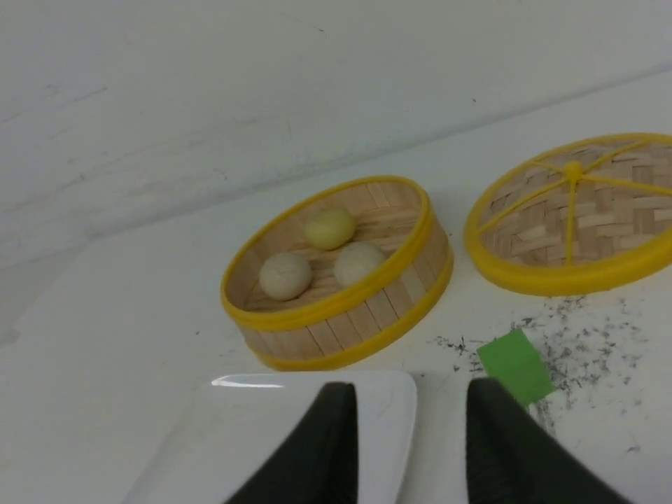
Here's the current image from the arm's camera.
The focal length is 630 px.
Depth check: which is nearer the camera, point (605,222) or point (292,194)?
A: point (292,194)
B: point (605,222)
B
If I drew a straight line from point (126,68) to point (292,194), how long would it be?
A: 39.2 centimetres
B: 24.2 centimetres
B
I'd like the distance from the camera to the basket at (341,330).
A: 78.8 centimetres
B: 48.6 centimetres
B
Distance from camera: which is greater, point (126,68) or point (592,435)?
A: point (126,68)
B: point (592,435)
A
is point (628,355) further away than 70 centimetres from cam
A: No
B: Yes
A
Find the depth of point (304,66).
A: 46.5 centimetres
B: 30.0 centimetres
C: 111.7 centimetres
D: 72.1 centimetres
D
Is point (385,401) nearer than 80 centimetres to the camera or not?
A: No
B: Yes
B
